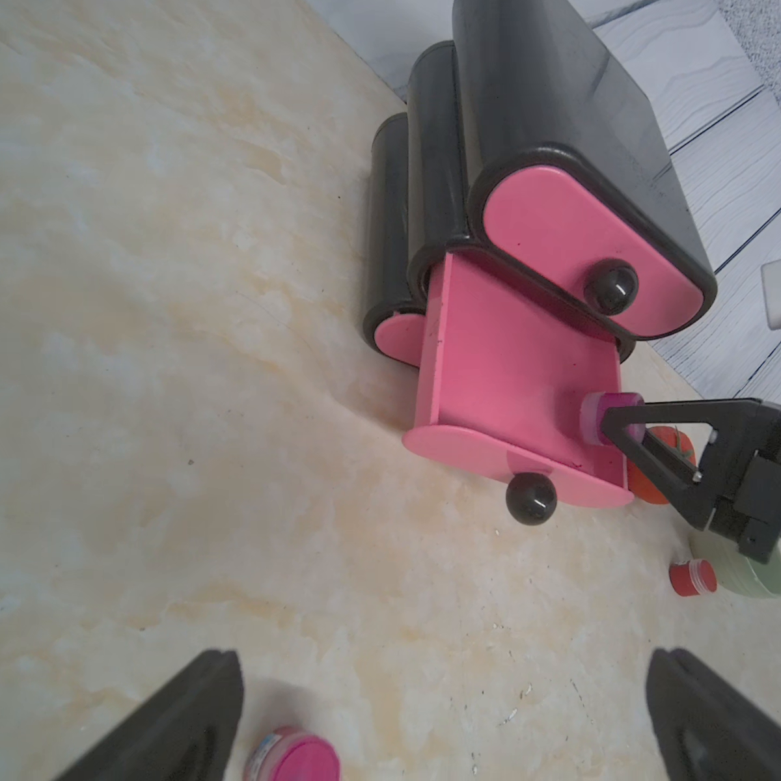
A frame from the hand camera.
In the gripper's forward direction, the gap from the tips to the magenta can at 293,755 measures 3.9 centimetres.
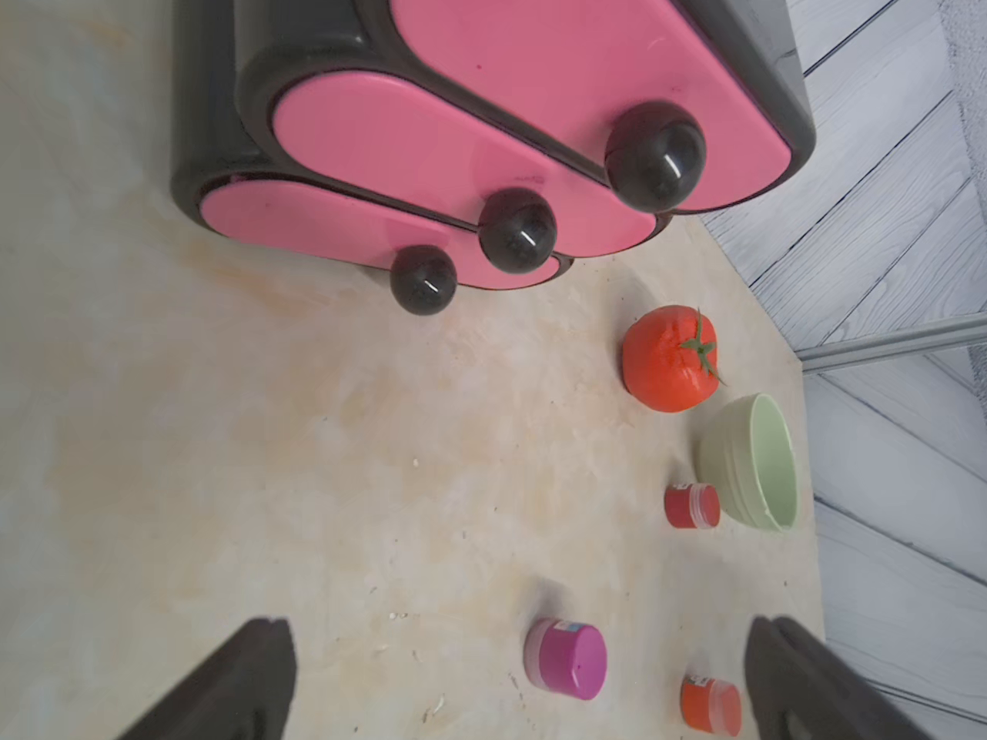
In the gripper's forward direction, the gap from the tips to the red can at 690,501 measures 24.8 centimetres.
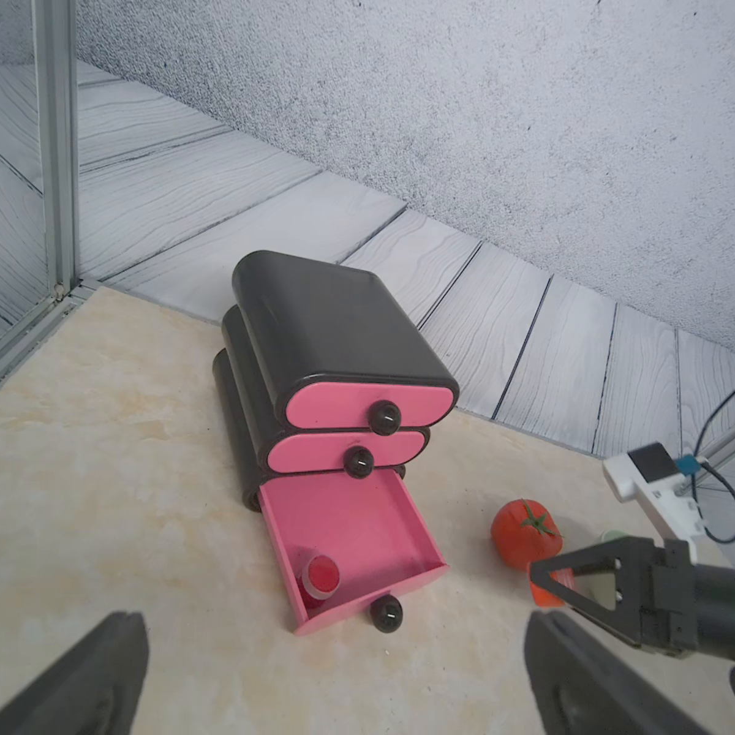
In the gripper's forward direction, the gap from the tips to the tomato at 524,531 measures 28.3 centimetres.
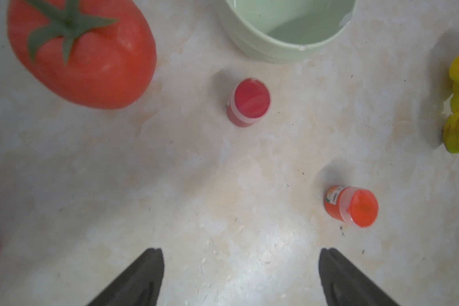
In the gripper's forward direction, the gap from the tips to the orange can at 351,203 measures 6.3 centimetres.
